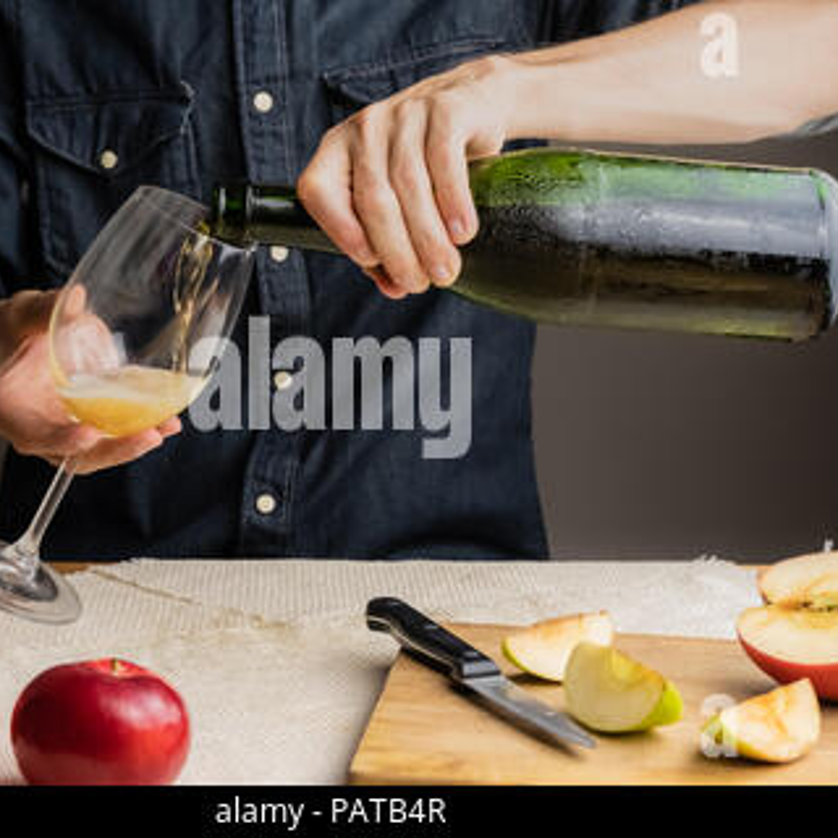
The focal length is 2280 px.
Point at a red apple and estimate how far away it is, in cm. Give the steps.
Position in the image: (100, 726)
Endpoints: (11, 724), (189, 729)
Apparent size = sqrt((189 - 11)^2 + (729 - 724)^2) = 178 px
True size ≈ 7.4 cm
Distance = focal length * true size / apparent size = 2280 * 7.4 / 178 = 94.8 cm
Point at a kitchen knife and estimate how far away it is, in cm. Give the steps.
Position in the image: (470, 669)
Endpoints: (367, 603), (593, 747)
Apparent size = sqrt((593 - 367)^2 + (747 - 603)^2) = 268 px
True size ≈ 12.7 cm
Distance = focal length * true size / apparent size = 2280 * 12.7 / 268 = 108.0 cm
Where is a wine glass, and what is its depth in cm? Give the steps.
Position in the image: (116, 370)
Endpoints: (1, 606), (200, 208)
Apparent size = sqrt((200 - 1)^2 + (606 - 208)^2) = 445 px
True size ≈ 20.9 cm
Distance = focal length * true size / apparent size = 2280 * 20.9 / 445 = 107.1 cm
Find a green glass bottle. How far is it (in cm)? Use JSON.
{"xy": [627, 239], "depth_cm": 109.7}
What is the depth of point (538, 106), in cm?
119.8
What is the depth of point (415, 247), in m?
1.047
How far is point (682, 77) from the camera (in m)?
1.264
